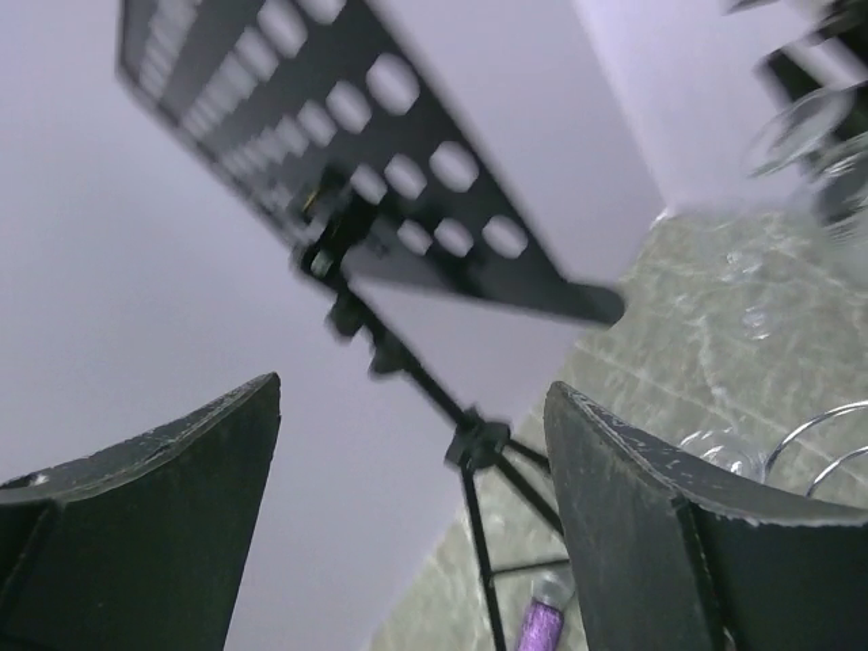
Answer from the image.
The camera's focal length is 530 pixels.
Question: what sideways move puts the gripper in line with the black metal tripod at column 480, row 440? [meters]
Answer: Maybe 0.05 m to the right.

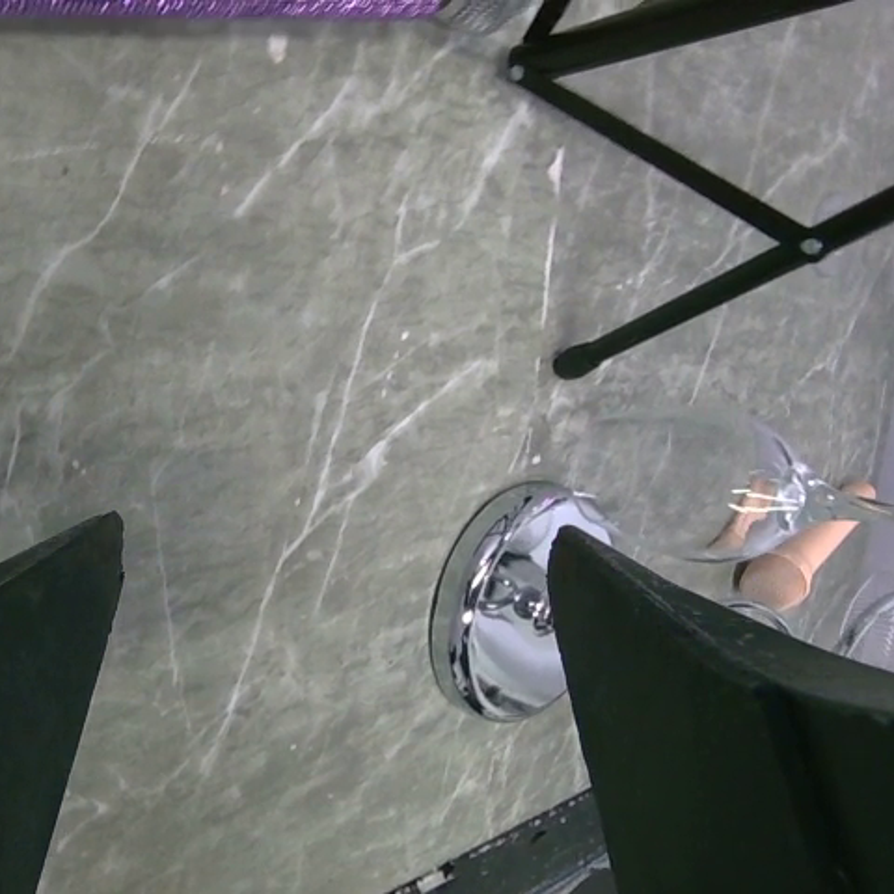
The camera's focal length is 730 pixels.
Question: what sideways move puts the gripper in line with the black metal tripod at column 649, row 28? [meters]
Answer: Maybe 0.12 m to the right.

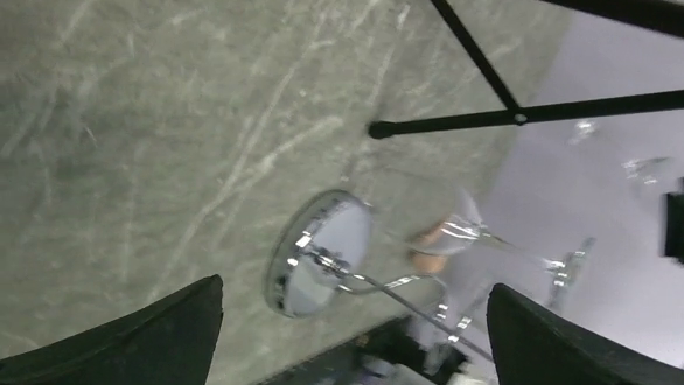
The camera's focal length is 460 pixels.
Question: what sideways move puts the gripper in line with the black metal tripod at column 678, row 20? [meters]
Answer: Maybe 0.19 m to the right.

